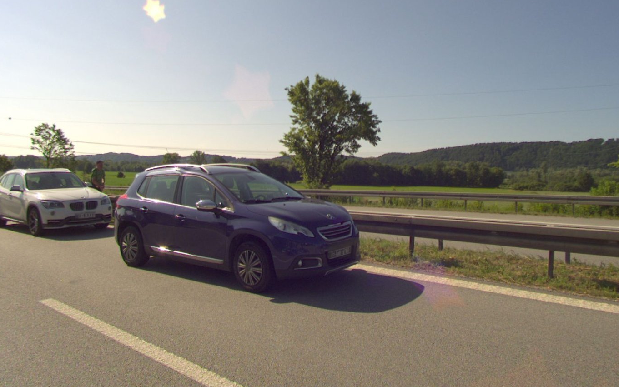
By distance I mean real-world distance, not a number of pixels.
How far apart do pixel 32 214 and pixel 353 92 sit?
2364cm

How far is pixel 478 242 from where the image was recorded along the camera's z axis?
6.58 metres

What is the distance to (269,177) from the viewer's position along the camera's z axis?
6.88 m

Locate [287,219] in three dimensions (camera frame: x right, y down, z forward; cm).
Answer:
(-26, 29, 529)

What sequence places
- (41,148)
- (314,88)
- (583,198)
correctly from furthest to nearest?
(41,148) → (314,88) → (583,198)

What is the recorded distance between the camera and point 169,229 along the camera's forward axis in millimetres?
6236

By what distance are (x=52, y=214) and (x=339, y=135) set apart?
20.0 meters

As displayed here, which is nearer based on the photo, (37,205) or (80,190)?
(37,205)

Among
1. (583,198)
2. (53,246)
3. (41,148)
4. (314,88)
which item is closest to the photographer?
(53,246)

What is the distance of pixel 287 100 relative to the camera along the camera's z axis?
105ft

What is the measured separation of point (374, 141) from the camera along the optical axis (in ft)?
99.2

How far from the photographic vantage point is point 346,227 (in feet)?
18.9

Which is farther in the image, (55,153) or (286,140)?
(55,153)

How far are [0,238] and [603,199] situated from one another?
61.9ft

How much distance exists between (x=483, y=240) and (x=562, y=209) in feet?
52.7

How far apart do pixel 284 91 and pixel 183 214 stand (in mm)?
26175

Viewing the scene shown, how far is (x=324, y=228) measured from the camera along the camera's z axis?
18.0 feet

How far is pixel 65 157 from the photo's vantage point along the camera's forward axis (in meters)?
64.8

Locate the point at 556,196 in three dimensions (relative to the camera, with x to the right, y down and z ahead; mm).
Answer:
(9332, 79, 17842)

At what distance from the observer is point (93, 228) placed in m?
11.4

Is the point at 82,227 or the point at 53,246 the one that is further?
the point at 82,227

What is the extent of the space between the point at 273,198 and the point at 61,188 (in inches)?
301

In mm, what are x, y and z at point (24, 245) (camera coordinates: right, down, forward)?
(-5842, 1037, 9043)
